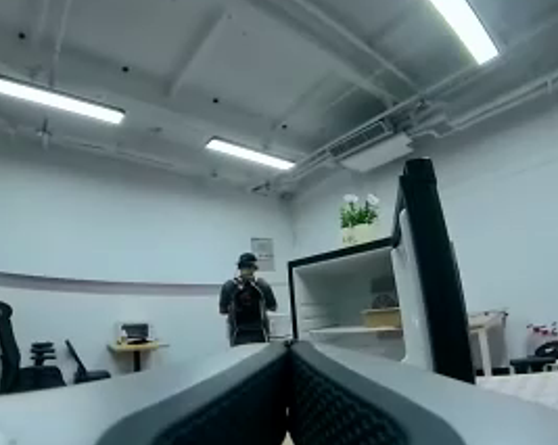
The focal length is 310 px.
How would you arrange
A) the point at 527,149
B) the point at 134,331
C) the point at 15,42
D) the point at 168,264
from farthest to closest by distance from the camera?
the point at 168,264 → the point at 134,331 → the point at 527,149 → the point at 15,42

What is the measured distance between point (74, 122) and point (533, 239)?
537.5 cm

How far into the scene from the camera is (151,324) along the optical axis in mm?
3795

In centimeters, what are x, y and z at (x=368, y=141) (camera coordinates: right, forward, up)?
(110.1, 368.4, 99.4)

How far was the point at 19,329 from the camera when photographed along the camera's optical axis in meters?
2.85

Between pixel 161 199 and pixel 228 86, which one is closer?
pixel 228 86

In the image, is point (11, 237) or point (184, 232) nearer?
point (11, 237)

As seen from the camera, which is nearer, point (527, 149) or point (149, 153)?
point (527, 149)

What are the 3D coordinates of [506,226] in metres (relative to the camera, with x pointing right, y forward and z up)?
(2.482, 2.985, -0.083)

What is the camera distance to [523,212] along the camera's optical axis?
2.85 m

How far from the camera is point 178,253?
13.945 feet

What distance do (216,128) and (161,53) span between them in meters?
1.08

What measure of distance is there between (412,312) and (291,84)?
3.33m

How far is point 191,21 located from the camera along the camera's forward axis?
246.9cm

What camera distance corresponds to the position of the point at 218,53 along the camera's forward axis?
2.88m

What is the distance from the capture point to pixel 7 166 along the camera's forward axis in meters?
3.07

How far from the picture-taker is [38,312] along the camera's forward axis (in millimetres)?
3026

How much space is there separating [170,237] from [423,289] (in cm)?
425.1

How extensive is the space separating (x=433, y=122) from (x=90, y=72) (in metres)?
3.68

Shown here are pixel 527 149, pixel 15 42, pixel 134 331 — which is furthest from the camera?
pixel 134 331

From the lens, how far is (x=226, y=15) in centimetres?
239.9

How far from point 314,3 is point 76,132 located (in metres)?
3.09

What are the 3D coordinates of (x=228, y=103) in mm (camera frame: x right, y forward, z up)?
(-618, 3641, 1438)
